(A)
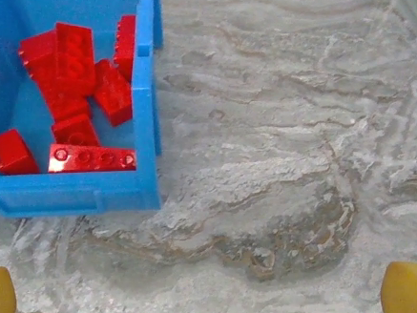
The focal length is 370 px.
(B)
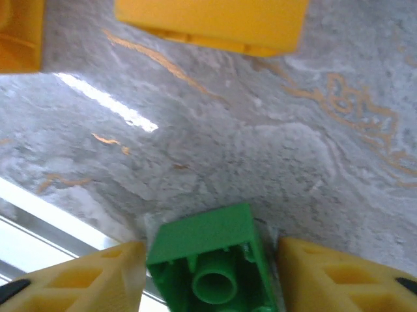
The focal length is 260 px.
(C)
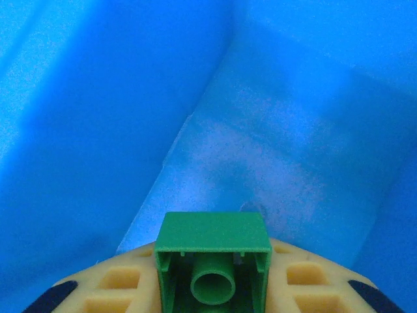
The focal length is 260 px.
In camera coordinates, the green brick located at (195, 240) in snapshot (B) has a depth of 80 mm.
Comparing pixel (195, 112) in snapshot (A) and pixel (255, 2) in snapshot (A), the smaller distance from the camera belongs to pixel (195, 112) in snapshot (A).
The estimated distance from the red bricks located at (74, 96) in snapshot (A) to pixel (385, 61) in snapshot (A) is 311 mm.
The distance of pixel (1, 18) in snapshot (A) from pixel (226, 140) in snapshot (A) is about 229 mm.
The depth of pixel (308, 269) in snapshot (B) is 67 mm.
